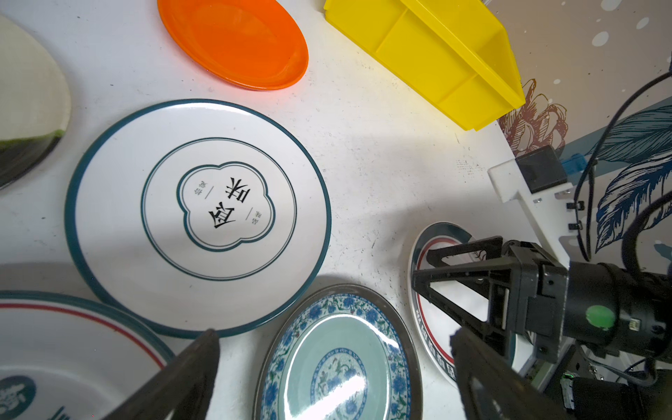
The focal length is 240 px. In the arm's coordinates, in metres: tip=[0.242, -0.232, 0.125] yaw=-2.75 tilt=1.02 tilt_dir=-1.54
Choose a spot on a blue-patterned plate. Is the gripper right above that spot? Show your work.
Blue-patterned plate: pixel (341, 369)
Where the gripper would land: (262, 332)
Offset right in the picture ≈ 0.070 m
Offset up in the picture ≈ -0.027 m
Picture right, in the arm's axes = (cos(yaw), sin(yaw)) = (cos(-2.75), sin(-2.75)) = (-0.924, -0.382)
Picture up, in the arm's axes = (-sin(yaw), cos(yaw)) = (0.382, -0.924)
Move = offset right · picture right + offset up · picture up = 0.070 · (-0.924, -0.382) + (-0.027) · (0.382, -0.924) = (-0.075, -0.002) m
Goal = tip + move = (0.242, -0.232) + (-0.075, -0.002) = (0.167, -0.234) m
Distance to move = √((-0.075)² + (-0.002)²) = 0.075 m
Lined up (within 0.02 m)? 0.075 ≥ 0.02, so no
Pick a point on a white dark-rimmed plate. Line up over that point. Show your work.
White dark-rimmed plate: pixel (199, 213)
Where the gripper would land: (262, 332)
Offset right in the picture ≈ -0.060 m
Offset up in the picture ≈ 0.079 m
Picture right, in the arm's axes = (cos(yaw), sin(yaw)) = (cos(-2.75), sin(-2.75)) = (-0.924, -0.382)
Picture up, in the arm's axes = (-sin(yaw), cos(yaw)) = (0.382, -0.924)
Move = offset right · picture right + offset up · picture up = -0.060 · (-0.924, -0.382) + 0.079 · (0.382, -0.924) = (0.086, -0.050) m
Goal = tip + move = (0.242, -0.232) + (0.086, -0.050) = (0.328, -0.282) m
Distance to move = √(0.086² + (-0.050)²) = 0.099 m
Lined up before moving (within 0.02 m)? 0.099 ≥ 0.02, so no
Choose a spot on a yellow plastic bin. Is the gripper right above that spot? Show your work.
Yellow plastic bin: pixel (439, 42)
Where the gripper would land: (262, 332)
Offset right in the picture ≈ 0.189 m
Offset up in the picture ≈ 0.357 m
Picture right, in the arm's axes = (cos(yaw), sin(yaw)) = (cos(-2.75), sin(-2.75)) = (-0.924, -0.382)
Picture up, in the arm's axes = (-sin(yaw), cos(yaw)) = (0.382, -0.924)
Move = offset right · picture right + offset up · picture up = 0.189 · (-0.924, -0.382) + 0.357 · (0.382, -0.924) = (-0.038, -0.402) m
Goal = tip + move = (0.242, -0.232) + (-0.038, -0.402) = (0.204, -0.634) m
Distance to move = √((-0.038)² + (-0.402)²) = 0.404 m
Lined up (within 0.02 m)? 0.404 ≥ 0.02, so no
